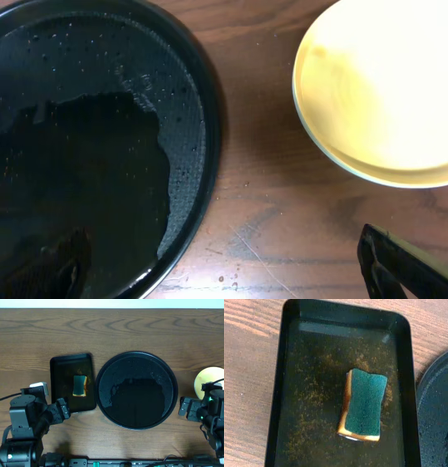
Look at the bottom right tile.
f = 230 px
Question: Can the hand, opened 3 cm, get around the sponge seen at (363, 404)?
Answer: No.

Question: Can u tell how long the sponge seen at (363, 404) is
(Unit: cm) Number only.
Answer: 9.2

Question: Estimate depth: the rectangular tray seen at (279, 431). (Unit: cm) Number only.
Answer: 29.5

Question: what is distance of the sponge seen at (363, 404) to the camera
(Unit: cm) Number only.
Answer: 30.1

